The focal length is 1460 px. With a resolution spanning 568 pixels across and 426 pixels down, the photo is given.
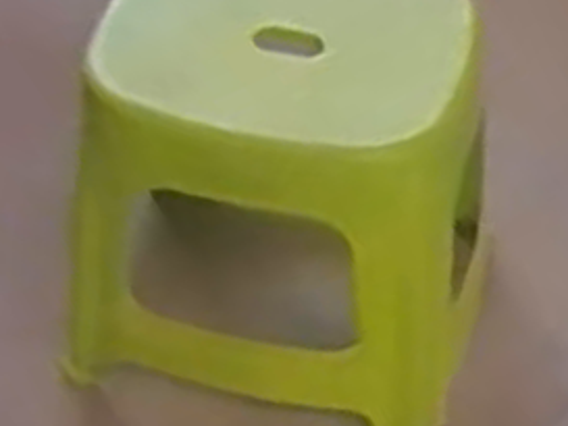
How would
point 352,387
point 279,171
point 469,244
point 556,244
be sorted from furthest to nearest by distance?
point 556,244, point 469,244, point 352,387, point 279,171

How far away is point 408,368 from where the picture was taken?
1.263 metres

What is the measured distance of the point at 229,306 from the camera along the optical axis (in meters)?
1.494

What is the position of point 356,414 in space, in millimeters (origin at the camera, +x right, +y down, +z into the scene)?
(64, 178, 1280)

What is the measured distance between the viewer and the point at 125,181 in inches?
48.19

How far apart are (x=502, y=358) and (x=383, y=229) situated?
33.9cm

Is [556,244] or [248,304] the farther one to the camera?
[556,244]

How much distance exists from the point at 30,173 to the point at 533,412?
2.068 feet

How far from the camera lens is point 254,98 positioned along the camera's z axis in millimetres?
1219

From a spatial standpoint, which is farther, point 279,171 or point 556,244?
point 556,244

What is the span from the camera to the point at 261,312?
146.5cm

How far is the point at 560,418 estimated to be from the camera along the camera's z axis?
134.4 centimetres

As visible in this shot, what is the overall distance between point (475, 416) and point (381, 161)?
1.234 ft

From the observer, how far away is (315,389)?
1.269 m

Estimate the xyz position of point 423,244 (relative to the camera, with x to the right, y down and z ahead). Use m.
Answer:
(0.115, 0.026, 1.199)

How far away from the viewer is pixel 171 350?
1.291 m

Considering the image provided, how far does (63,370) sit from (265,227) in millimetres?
238

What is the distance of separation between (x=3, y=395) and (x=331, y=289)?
0.318 meters

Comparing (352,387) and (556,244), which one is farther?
(556,244)

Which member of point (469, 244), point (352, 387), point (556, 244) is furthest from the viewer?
point (556, 244)

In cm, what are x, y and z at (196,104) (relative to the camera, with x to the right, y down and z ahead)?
(-7.1, -8.9, 122.7)

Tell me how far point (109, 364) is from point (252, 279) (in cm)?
20.6

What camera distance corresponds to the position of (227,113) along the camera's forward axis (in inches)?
48.07
